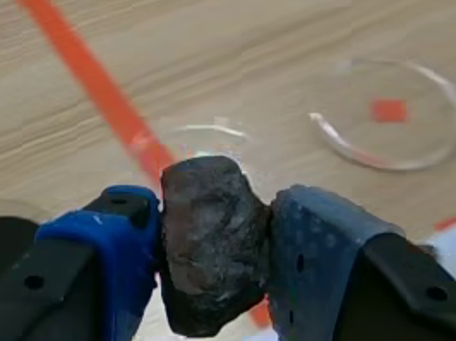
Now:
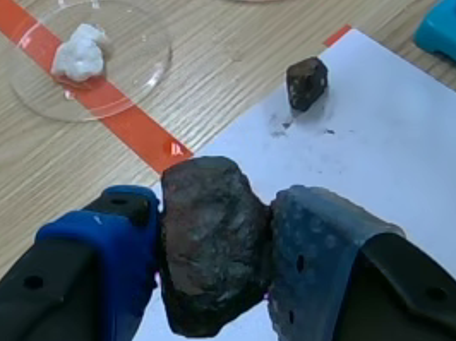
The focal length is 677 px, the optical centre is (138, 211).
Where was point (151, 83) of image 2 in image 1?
hidden
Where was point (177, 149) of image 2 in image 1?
hidden
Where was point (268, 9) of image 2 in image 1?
[383, 177]
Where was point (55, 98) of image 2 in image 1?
hidden
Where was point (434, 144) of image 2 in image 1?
out of view
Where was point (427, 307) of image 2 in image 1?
on the gripper
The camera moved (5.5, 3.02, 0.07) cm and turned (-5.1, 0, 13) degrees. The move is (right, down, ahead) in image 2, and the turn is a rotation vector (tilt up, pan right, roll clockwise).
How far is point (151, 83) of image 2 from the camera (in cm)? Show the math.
In image 1: hidden, so can't triangulate
Depth by eye ≈ 36.4 cm
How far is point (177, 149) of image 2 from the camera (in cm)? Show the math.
In image 1: hidden, so can't triangulate
Depth by eye ≈ 33.9 cm
